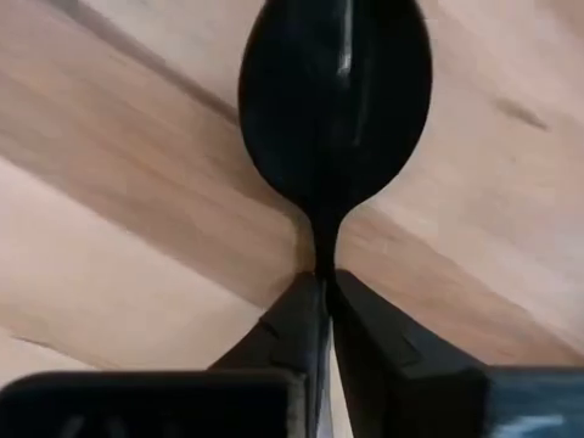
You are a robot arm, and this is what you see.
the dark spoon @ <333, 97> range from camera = 3 inches
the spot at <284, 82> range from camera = 3 inches
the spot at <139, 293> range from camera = 4 inches
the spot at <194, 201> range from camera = 4 inches
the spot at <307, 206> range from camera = 4 inches
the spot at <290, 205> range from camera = 4 inches
